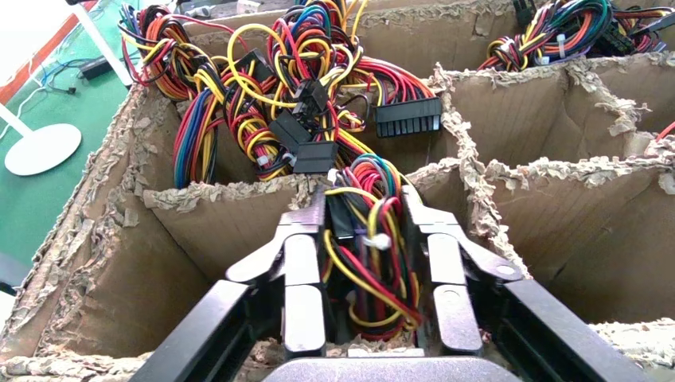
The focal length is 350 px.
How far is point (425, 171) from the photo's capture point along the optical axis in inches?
7.19

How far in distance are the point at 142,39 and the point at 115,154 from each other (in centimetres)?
6.8

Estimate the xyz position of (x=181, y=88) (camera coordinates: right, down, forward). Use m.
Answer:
(-0.106, -0.071, 0.231)

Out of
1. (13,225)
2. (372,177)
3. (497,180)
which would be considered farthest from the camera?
(13,225)

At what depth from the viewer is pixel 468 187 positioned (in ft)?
0.55

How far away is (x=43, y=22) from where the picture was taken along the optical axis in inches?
89.46

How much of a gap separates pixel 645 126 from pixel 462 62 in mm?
140

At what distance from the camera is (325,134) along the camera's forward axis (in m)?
0.18

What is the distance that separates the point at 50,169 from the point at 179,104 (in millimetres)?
1800

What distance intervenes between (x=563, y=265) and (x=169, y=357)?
256 mm

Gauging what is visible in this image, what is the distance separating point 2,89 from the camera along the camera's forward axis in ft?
6.38

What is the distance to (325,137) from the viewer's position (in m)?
0.18

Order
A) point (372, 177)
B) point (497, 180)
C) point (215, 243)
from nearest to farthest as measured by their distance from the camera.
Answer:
point (372, 177) < point (497, 180) < point (215, 243)

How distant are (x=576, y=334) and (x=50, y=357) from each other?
0.17 metres

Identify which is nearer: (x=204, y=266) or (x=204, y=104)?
(x=204, y=104)

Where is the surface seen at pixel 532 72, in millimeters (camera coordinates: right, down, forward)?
(124, -79, 223)

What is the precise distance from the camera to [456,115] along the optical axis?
203mm

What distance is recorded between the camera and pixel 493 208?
156mm

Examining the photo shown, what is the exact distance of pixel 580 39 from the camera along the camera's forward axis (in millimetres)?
216

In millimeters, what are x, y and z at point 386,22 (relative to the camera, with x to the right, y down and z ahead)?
(35, -133, 267)

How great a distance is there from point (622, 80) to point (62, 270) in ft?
1.07

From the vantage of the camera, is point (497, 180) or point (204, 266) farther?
point (204, 266)
